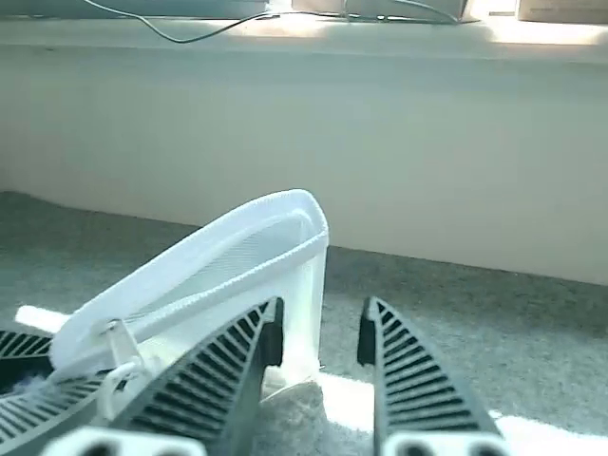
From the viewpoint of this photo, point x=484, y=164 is 467 mm away.
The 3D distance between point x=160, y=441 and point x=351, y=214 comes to 478 mm.
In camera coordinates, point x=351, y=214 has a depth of 541 mm.
